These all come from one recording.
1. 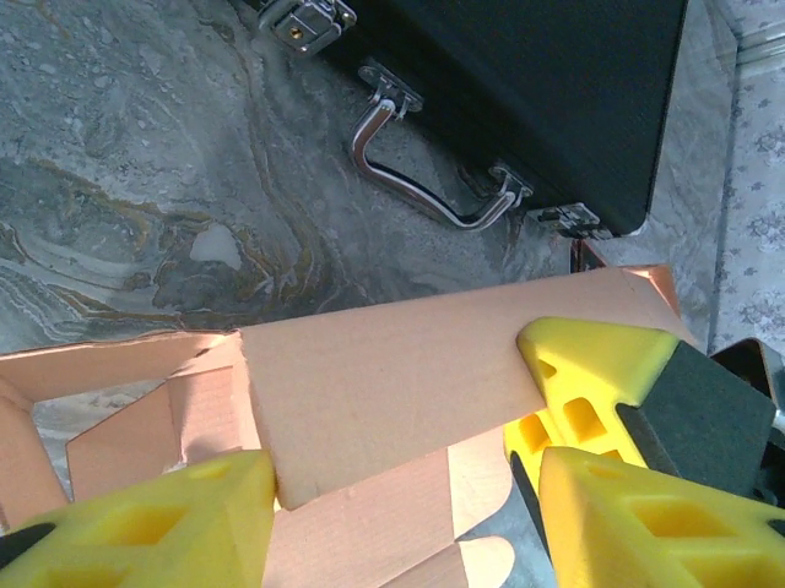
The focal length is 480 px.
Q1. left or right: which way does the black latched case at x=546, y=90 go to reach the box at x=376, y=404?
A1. left

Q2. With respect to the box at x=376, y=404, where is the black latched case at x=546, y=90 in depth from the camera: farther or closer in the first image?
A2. farther

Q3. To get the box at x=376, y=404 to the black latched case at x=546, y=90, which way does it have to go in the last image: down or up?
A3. up

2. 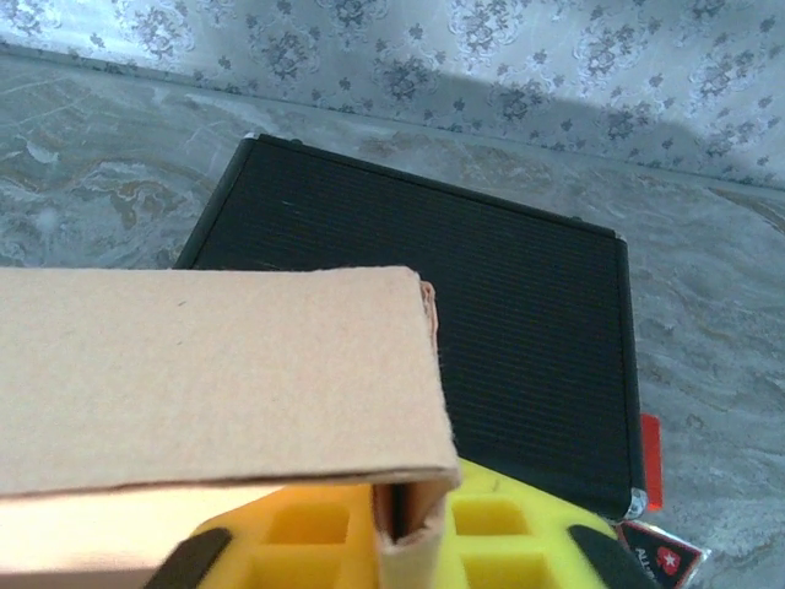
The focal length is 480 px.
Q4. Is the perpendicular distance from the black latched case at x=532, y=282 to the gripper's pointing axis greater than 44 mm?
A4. yes

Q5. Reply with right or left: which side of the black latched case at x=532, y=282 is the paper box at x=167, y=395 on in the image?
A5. left

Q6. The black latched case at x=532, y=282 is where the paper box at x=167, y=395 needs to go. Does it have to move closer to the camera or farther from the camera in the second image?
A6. farther

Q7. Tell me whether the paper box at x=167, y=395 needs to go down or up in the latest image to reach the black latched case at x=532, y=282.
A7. up

